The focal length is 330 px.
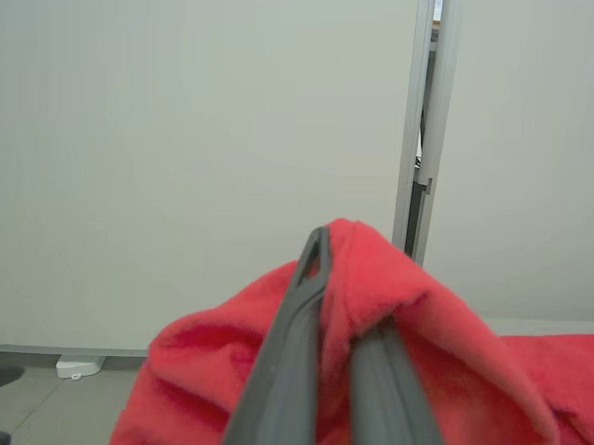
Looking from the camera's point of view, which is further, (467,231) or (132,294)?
(132,294)

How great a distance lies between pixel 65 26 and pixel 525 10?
0.785m

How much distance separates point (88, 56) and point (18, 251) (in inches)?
16.89

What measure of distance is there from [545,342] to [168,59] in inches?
26.12

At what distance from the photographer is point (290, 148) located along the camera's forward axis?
62.0 centimetres

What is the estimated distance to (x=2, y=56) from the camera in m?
0.597

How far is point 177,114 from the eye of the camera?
24.10 inches

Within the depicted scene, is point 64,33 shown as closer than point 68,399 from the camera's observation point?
Yes

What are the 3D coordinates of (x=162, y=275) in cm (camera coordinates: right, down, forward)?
(-28.1, 11.3, 72.3)

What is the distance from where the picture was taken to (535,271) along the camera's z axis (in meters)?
0.670

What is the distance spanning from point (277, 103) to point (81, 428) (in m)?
0.747

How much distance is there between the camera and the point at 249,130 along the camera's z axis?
2.016 feet

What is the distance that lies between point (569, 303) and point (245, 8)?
36.30 inches

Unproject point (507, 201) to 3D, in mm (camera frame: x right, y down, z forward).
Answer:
(429, -42, 622)

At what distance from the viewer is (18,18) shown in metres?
0.574

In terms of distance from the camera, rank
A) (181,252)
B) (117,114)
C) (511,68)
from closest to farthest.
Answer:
(511,68)
(117,114)
(181,252)

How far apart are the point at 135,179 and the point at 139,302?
276 millimetres

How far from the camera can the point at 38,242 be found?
2.336 ft

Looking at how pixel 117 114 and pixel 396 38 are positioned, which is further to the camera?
pixel 117 114

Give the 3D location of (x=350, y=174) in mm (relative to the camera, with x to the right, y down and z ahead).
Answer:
(103, -93, 629)

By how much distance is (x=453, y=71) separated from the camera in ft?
1.809

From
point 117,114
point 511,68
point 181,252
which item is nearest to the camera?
point 511,68

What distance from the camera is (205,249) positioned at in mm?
698
